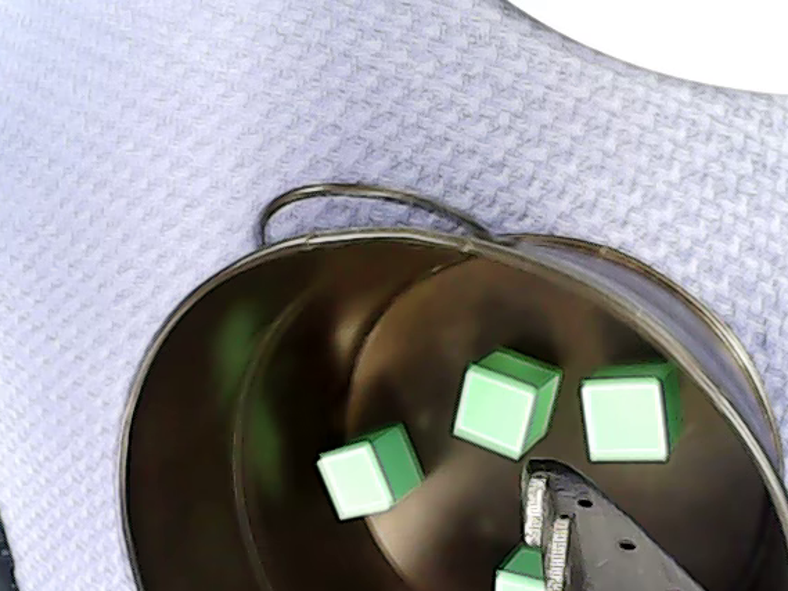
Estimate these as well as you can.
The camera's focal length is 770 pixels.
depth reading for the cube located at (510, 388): 9.2 inches.
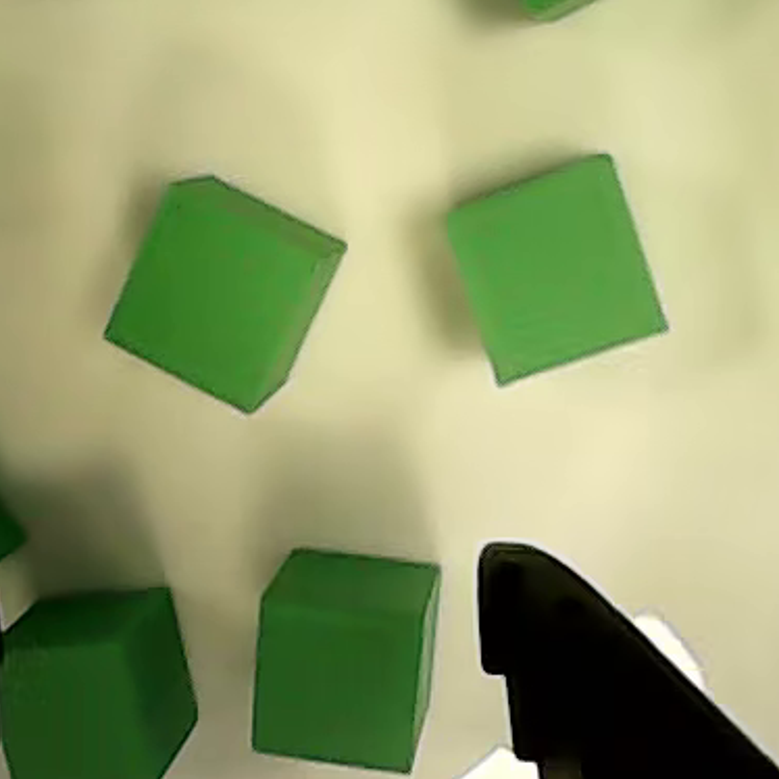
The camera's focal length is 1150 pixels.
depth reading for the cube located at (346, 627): 5.6 inches.
